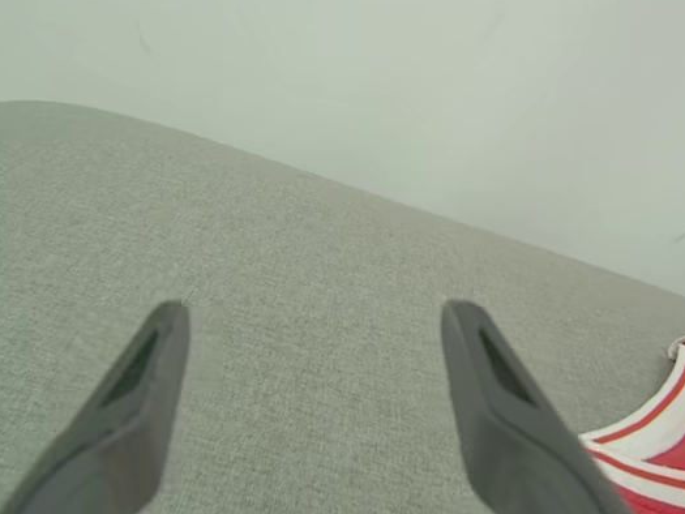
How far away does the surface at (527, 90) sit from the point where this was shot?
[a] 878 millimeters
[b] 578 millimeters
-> [b] 578 millimeters
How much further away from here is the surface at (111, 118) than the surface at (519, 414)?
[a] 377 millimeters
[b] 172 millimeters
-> [a] 377 millimeters
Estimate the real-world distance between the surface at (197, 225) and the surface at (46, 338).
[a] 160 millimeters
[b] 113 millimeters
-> [b] 113 millimeters
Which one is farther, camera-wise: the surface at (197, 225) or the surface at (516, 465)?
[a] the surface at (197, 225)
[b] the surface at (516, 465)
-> [a] the surface at (197, 225)
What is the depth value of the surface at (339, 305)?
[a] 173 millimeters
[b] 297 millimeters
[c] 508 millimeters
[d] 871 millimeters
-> [b] 297 millimeters
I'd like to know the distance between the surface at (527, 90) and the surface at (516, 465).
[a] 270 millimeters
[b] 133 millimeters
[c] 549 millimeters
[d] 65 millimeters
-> [c] 549 millimeters
